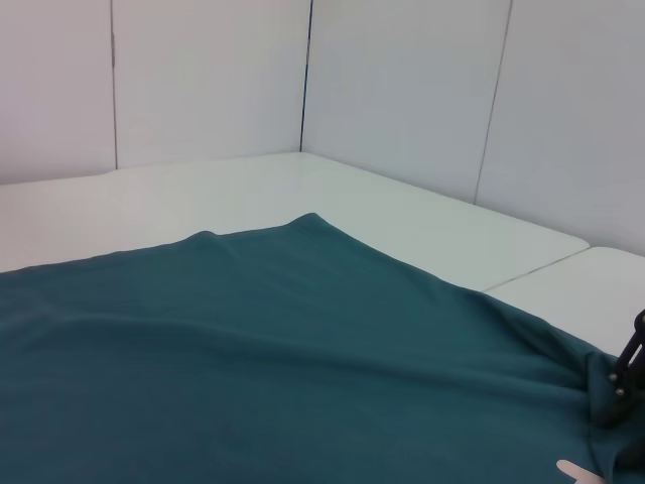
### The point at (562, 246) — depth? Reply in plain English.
From the lens, the point at (562, 246) is about 31.6 inches away.

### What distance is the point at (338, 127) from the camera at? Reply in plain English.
Looking through the camera, the point at (338, 127) is about 44.7 inches away.

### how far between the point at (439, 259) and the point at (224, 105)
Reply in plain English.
Taking depth into account, the point at (439, 259) and the point at (224, 105) are 20.4 inches apart.

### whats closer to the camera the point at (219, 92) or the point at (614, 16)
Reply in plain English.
Looking at the point at (219, 92) and the point at (614, 16), what sits nearer the lens is the point at (614, 16).

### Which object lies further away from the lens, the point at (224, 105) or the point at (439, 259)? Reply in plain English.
Of the point at (224, 105) and the point at (439, 259), the camera is farther from the point at (224, 105).

